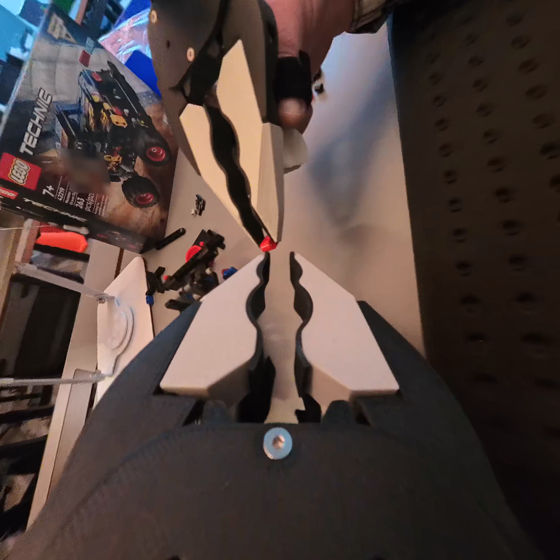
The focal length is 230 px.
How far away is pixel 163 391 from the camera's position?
63 millimetres

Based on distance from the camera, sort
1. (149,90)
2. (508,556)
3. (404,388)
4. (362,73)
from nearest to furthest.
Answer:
(508,556) → (404,388) → (362,73) → (149,90)

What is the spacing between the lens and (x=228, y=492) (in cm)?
4.3

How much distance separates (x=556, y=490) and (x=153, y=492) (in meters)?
0.172

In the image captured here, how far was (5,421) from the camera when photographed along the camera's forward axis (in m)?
1.319

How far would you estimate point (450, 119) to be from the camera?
0.551ft

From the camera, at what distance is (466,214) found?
0.150 m

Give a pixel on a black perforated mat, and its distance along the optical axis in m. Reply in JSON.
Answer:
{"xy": [484, 212], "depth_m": 0.145}

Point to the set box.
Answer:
[85,157]

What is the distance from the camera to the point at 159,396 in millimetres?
62

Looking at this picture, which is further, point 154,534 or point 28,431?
point 28,431

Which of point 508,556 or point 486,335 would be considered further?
point 486,335

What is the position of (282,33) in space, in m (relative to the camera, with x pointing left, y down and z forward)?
(-0.001, -0.138, 0.131)

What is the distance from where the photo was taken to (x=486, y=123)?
155 millimetres

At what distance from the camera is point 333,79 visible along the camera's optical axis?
0.863 feet

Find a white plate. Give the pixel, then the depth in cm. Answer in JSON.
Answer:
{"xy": [121, 318], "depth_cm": 39.1}

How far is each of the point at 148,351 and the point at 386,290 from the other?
16.9cm

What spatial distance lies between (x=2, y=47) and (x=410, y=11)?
270.22 inches

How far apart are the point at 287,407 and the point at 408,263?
15.9cm

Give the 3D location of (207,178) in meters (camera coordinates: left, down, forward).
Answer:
(0.049, -0.068, 0.157)
